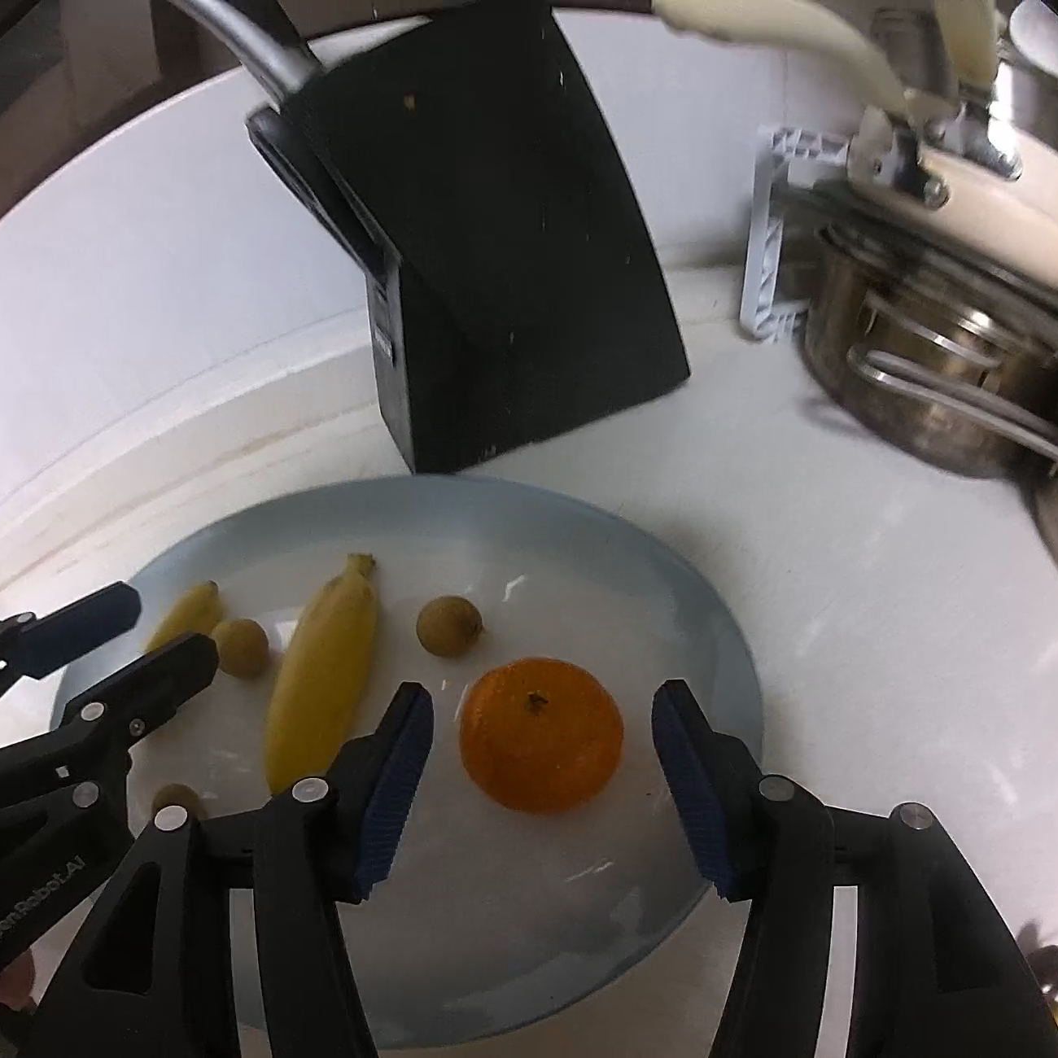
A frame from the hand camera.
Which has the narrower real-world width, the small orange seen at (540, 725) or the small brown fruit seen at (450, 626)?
small brown fruit
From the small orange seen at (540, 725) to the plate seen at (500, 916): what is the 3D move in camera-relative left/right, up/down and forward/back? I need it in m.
left by 0.012, down by 0.065 and back by 0.003
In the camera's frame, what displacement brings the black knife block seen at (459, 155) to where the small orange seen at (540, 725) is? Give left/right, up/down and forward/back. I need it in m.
right by 0.030, down by 0.193 and back by 0.012
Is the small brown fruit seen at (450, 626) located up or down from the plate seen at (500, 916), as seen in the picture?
up
